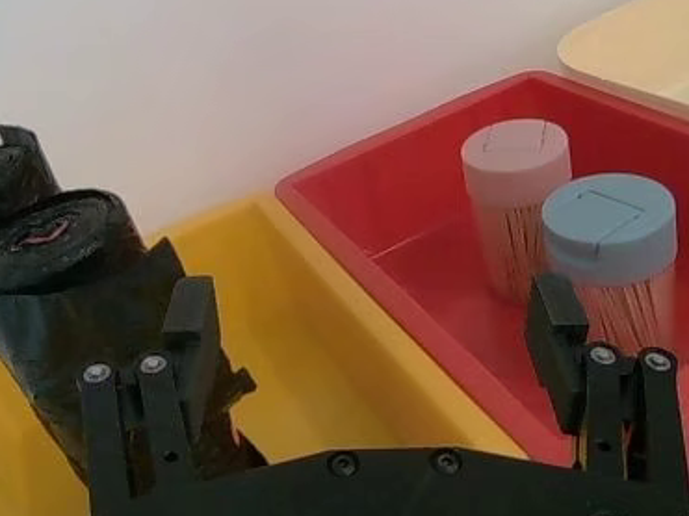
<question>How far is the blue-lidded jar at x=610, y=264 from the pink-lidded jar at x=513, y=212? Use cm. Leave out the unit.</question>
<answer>7.6</answer>
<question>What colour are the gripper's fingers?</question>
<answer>Black</answer>
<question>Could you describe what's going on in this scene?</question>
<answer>A black two-fingered gripper is held above some coloured plastic bins next to a pale wall. Rolls of black plastic sit in the yellow bin on the left, and two lidded containers of thin wooden sticks stand in the red bin on the right. Part of a cream-coloured tray or bin shows in the top right corner.</answer>
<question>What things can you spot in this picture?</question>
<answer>Black plastic rolls, toothpick containers, coloured bins, gripper fingers</answer>
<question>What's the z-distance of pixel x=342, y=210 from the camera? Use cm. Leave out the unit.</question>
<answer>42.0</answer>
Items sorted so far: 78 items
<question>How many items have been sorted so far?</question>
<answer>78 items</answer>
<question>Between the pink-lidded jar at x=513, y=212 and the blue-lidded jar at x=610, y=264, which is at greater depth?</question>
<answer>pink-lidded jar</answer>
